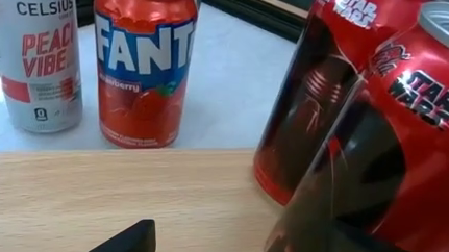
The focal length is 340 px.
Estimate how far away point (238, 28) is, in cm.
51.1
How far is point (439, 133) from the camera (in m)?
0.081
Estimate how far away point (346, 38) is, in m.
0.133
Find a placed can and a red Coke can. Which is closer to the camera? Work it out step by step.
Placed can: pixel (144, 13), depth: about 19.2 cm
Red Coke can: pixel (421, 175), depth: about 8.6 cm
Compare the depths: 8.6 < 19.2
Closer to the camera: red Coke can
